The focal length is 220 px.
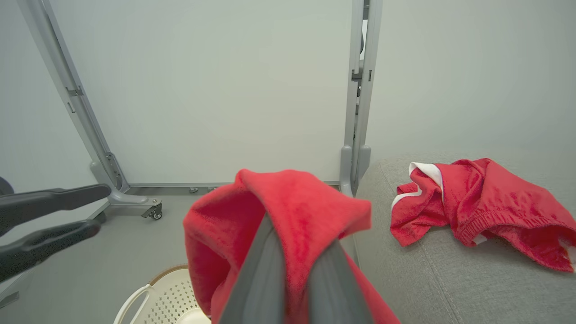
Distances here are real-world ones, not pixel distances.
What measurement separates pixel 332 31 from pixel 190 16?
430 millimetres

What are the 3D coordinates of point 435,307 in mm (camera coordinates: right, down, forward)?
(167, 164, 240)

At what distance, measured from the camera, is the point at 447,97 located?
27.92 inches

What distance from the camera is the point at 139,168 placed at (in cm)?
92.7

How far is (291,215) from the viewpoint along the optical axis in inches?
3.05

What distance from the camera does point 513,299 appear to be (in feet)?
0.676

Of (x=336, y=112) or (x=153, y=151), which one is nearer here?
(x=336, y=112)

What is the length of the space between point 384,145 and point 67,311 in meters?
1.086

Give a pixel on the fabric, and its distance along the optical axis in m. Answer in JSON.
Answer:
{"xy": [288, 202], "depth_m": 0.083}

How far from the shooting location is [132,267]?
0.678 m

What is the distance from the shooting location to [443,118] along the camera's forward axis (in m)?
0.740

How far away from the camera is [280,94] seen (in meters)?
0.747

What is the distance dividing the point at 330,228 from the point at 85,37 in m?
1.018

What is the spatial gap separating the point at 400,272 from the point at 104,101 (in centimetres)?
103.9

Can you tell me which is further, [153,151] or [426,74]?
[153,151]

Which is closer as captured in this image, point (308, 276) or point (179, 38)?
point (308, 276)

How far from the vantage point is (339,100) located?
2.444 ft

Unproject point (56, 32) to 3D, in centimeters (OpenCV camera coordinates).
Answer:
(-75.3, -42.2, 67.3)
